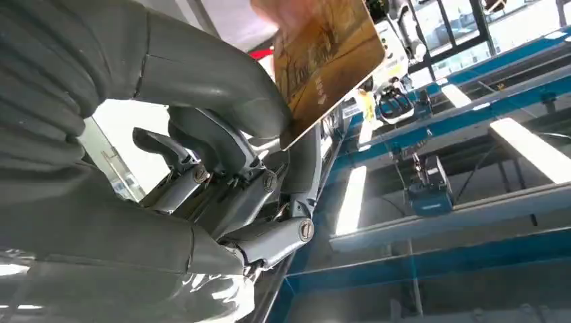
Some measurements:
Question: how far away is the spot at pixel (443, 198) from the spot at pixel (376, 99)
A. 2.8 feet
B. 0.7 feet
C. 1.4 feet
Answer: A

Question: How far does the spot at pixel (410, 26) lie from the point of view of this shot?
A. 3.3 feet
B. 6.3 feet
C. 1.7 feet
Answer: B

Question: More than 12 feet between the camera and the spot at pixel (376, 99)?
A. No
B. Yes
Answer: A

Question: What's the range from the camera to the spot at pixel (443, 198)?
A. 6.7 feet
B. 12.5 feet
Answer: A

